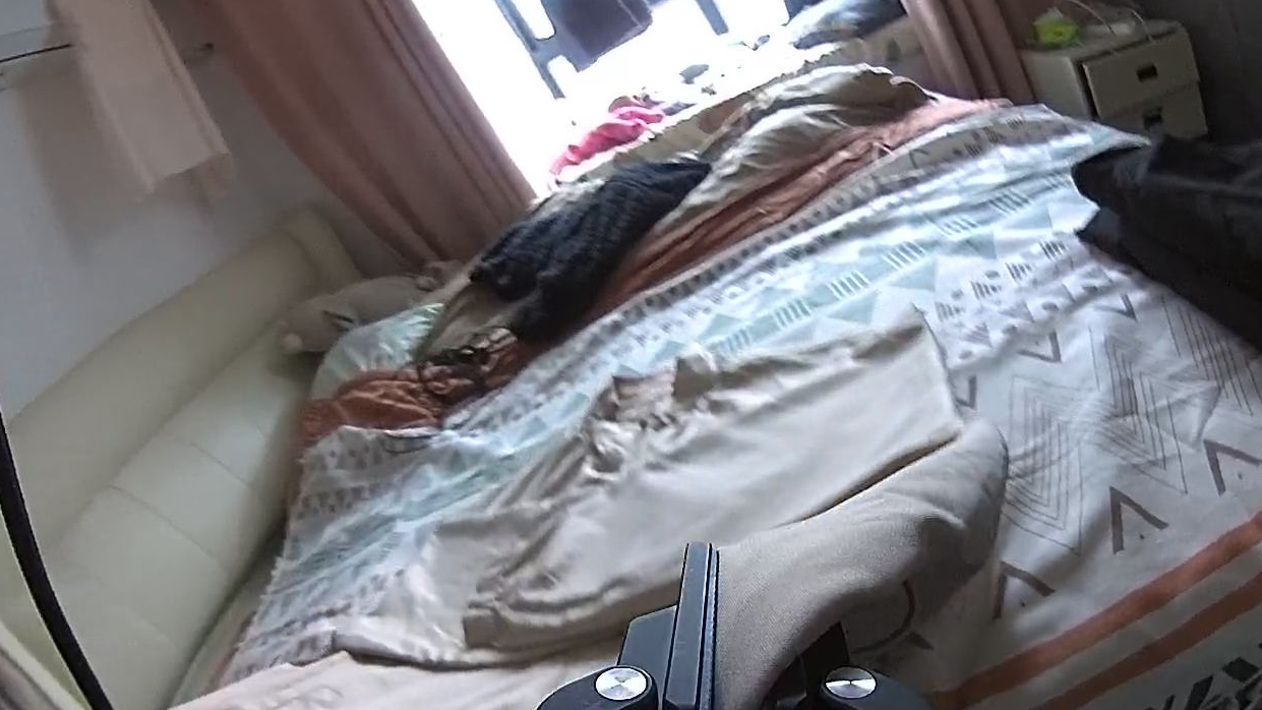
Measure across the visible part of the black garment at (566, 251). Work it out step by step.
True span: about 47.7 cm
Edge pixels: (513, 300), (665, 162)
Apparent span = sqrt((665 - 513)^2 + (300 - 162)^2) = 205 px
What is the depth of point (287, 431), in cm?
133.8
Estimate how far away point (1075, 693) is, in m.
0.261
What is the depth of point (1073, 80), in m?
1.262
